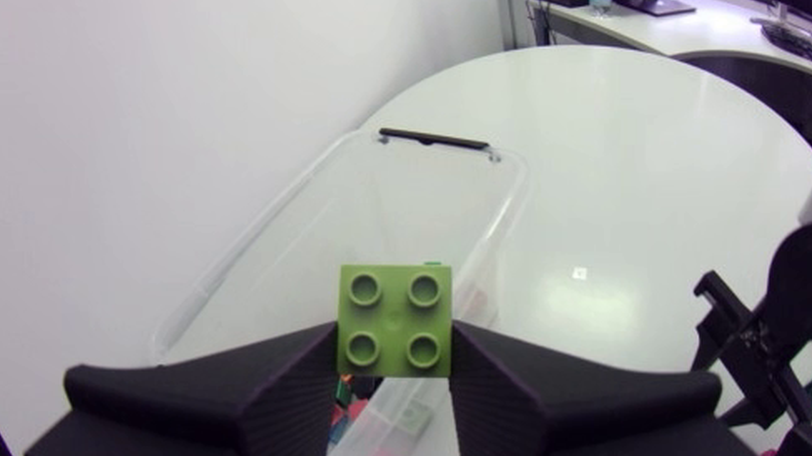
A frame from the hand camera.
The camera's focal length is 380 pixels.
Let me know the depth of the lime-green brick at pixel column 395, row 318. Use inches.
3.9 in

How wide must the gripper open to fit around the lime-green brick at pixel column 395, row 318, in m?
0.031 m

